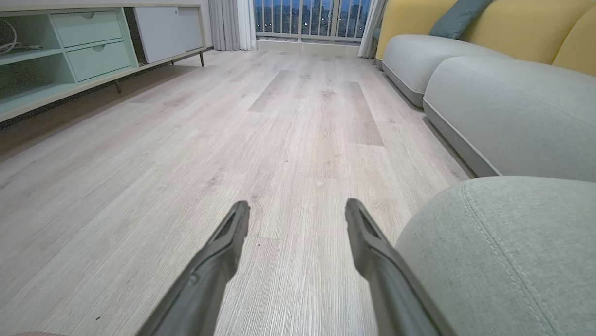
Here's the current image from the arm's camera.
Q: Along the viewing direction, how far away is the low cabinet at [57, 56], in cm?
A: 107.8 cm
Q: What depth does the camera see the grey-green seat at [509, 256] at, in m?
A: 0.210 m
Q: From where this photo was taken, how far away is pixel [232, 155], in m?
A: 1.017 m
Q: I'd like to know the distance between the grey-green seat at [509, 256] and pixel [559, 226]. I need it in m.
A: 0.060 m
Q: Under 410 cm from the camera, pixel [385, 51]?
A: yep
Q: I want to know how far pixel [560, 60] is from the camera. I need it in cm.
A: 120.5 cm
